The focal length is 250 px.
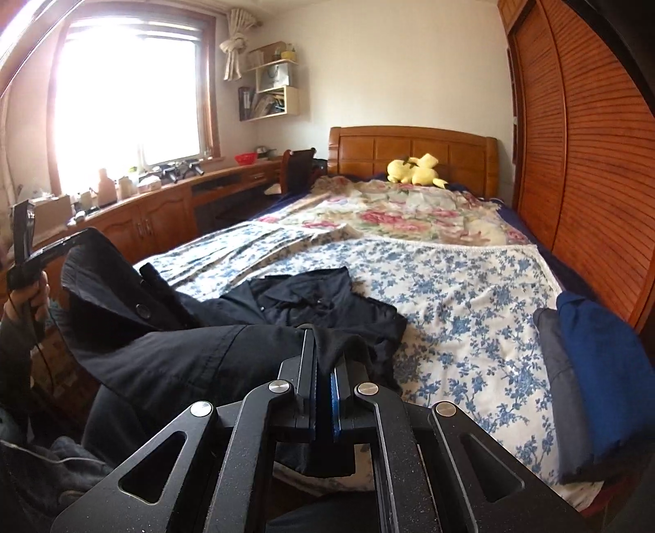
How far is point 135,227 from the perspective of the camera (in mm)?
1093

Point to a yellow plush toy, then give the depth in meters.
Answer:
(413,168), 1.717 meters

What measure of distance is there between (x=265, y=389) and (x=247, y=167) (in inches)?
82.95

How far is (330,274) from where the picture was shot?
0.69m

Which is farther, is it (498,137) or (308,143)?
(308,143)

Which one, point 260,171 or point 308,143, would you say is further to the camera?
point 308,143

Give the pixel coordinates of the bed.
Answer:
[470, 295]

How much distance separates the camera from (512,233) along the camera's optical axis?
80.9 cm

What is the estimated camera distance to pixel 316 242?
93.8 cm

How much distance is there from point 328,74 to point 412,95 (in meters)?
0.79

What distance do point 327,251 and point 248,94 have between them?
2117mm

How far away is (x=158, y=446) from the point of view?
0.146 ft

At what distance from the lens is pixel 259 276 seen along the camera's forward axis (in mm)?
733

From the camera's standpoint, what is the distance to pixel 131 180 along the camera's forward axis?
1188mm

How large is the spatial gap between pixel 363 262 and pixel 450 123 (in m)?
1.72

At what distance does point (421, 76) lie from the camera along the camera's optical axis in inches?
59.20

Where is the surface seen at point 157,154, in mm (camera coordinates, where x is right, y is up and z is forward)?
(-1292, 925, 1529)

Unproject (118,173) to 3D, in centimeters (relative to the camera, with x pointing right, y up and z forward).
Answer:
(-134.6, 65.3, 117.8)

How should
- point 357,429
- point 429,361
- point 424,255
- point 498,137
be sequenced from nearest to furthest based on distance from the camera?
point 357,429
point 429,361
point 424,255
point 498,137
